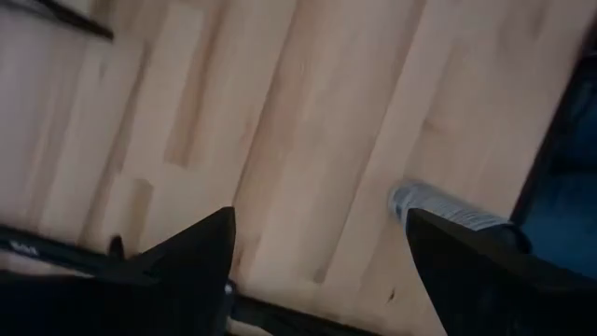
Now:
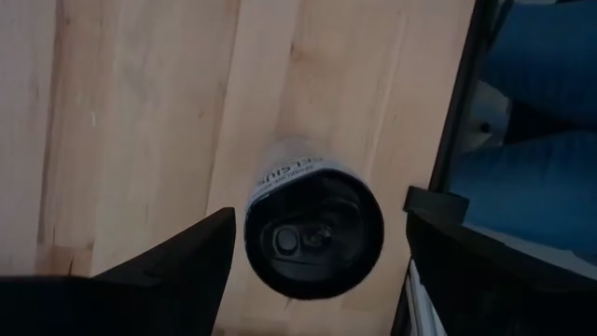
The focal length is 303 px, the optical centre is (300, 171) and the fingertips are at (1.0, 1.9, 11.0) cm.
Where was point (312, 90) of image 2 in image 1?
[433, 152]
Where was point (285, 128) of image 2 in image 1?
[410, 175]
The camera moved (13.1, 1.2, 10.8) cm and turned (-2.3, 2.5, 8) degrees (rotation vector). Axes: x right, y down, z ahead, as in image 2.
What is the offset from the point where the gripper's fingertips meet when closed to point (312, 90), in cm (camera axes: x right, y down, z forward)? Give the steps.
Match in image 1: (433, 152)
Lens distortion: small
Without the rotation = (433, 152) rotated by (2.3, -2.5, -8) degrees = (413, 123)
Disparity in x = 413 - 312 = 101 px
Pixels from centre = 413 - 300 = 113 px
Depth = (focal length * move right - pixels from centre * move ahead) / disparity = (303 * 13.1 - 113 * 10.8) / 101 = (3969.3 - 1220.4) / 101 = 2748.9 / 101 = 27.2 cm
Right of the camera = (x - centre x) * depth / focal length = (312 - 300) * 27.2 / 303 = 1.1 cm
Down from the camera = (y - centre y) * depth / focal length = (90 - 171) * 27.2 / 303 = -7.3 cm
Offset = (right, down, depth) - fingertips = (1.1, -7.3, 27.2) - (1.0, 1.9, 11.0) = (0.1, -9.2, 16.2) cm
Is that point where the fingertips would close? no
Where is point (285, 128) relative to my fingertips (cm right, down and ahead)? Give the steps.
Match in image 1: (410, 175)
Lens distortion: small
Without the rotation = (410, 175) rotated by (2.3, -2.5, -8) degrees = (394, 149)
Disparity in x = 394 - 285 = 109 px
Pixels from centre = 394 - 300 = 94 px
Depth = (focal length * move right - pixels from centre * move ahead) / disparity = (303 * 13.1 - 94 * 10.8) / 109 = (3969.3 - 1015.2) / 109 = 2954.1 / 109 = 27.1 cm
Right of the camera = (x - centre x) * depth / focal length = (285 - 300) * 27.1 / 303 = -1.3 cm
Down from the camera = (y - centre y) * depth / focal length = (128 - 171) * 27.1 / 303 = -3.8 cm
Offset = (right, down, depth) - fingertips = (-1.3, -3.8, 27.1) - (1.0, 1.9, 11.0) = (-2.3, -5.7, 16.1) cm
Is that point where the fingertips would close? no
